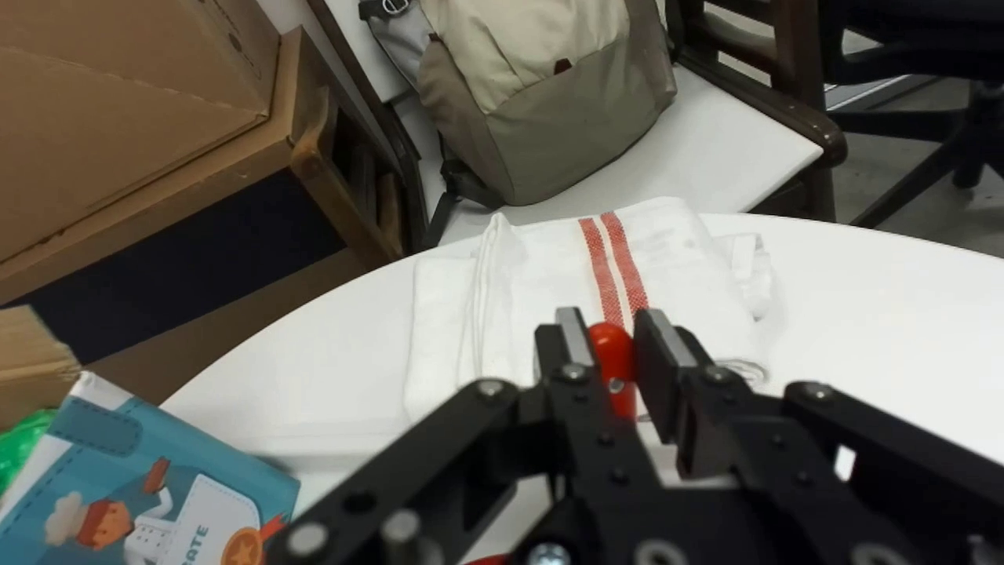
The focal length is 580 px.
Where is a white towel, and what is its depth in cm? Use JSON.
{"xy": [636, 257], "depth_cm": 33.5}
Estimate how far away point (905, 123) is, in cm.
112.0
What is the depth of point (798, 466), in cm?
9.3
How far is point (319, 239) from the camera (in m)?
0.798
